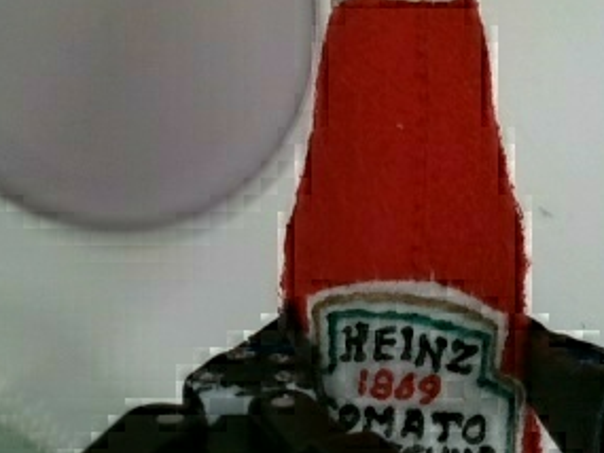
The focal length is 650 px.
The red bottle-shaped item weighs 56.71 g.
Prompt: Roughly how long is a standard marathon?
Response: About 42.2 km

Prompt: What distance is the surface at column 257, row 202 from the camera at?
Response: The surface at column 257, row 202 appears at a camera distance of 34.7 cm.

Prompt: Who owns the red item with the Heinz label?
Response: Can't tell from the photo

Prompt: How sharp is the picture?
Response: Rather soft and low-resolution

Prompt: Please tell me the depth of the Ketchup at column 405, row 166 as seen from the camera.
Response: The picture puts the Ketchup at column 405, row 166 at a depth of 14.7 cm.

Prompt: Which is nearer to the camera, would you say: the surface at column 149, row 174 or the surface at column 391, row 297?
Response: Of the surface at column 149, row 174 and the surface at column 391, row 297, the camera is closer to the surface at column 391, row 297.

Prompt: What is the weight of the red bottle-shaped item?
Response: 56.71 g

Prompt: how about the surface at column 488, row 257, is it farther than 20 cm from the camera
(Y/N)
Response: N.

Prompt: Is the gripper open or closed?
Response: Open, with its fingers apart

